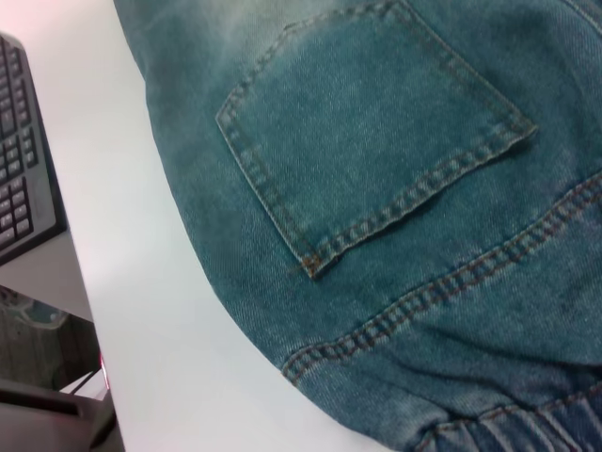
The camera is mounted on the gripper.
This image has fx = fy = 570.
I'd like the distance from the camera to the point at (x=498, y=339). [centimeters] 21.5cm.
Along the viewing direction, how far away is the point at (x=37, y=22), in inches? 15.9in.
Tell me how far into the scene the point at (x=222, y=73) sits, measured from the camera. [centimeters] 31.9cm.
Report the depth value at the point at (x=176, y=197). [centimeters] 29.4cm.
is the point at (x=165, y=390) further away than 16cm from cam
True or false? True.
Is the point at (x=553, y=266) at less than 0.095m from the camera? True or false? False.
